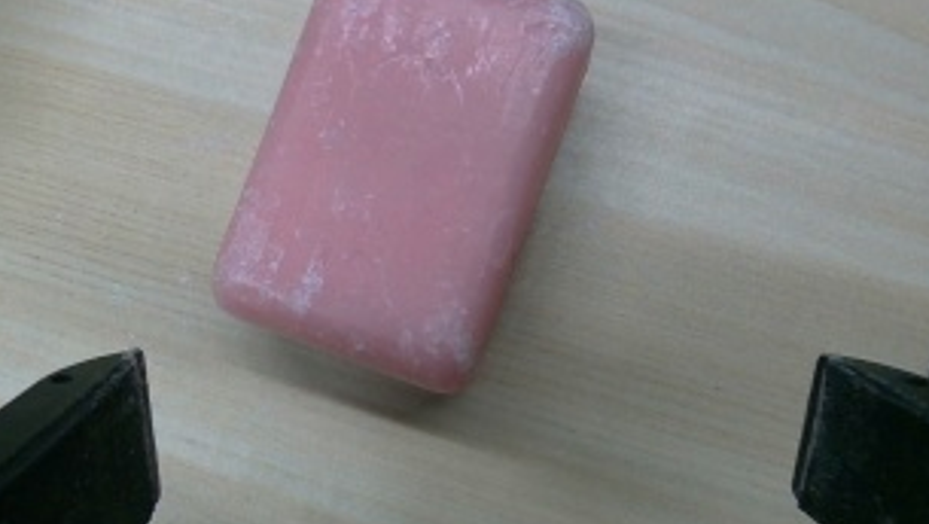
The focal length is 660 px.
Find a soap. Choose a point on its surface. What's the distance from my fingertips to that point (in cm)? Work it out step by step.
Where the fingertips would meet: at (468, 370), depth ≈ 11.2 cm
Soap: at (409, 169), depth ≈ 11.8 cm
Forward = object depth - fingertip depth = 11.8 - 11.2 = 0.6 cm
Right of the fingertips ≈ -1.0 cm
Down from the fingertips ≈ -3.6 cm
Distance = sqrt(forward^2 + right^2 + down^2) = sqrt(0.6^2 + (-1.0)^2 + (-3.6)^2) = 3.8 cm
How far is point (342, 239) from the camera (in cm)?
11.9
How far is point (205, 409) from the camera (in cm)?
15.2
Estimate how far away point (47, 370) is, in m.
0.157
